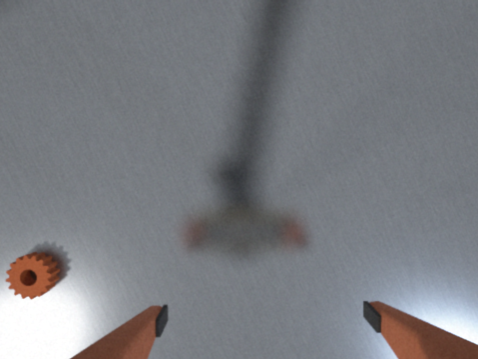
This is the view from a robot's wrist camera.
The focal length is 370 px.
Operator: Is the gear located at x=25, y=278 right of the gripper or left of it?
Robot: left
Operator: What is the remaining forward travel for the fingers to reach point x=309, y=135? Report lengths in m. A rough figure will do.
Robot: 0.07 m
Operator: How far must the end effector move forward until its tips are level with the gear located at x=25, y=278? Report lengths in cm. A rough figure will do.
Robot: 6 cm
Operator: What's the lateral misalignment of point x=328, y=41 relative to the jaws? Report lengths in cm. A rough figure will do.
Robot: 4 cm to the right
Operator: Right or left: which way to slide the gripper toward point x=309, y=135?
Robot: right
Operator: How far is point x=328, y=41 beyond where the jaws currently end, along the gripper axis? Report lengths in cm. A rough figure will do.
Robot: 7 cm
